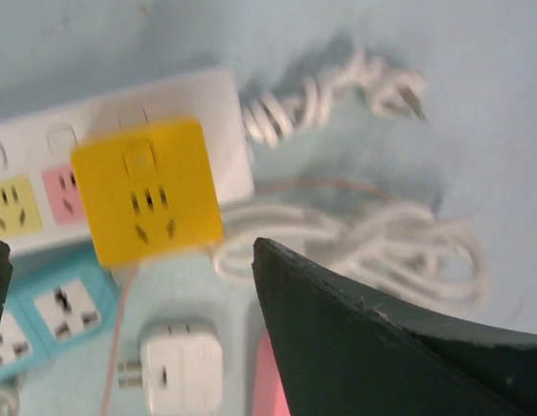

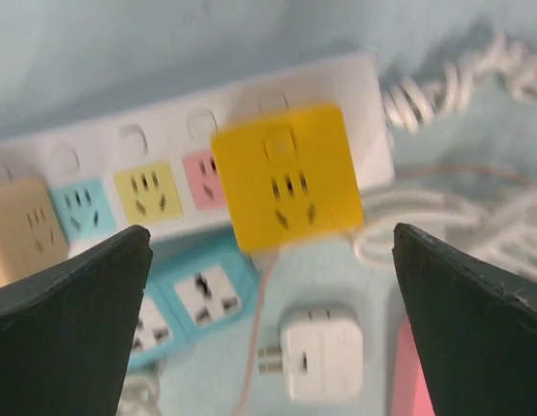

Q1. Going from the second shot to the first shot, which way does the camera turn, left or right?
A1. right

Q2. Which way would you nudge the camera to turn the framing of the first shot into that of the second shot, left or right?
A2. left

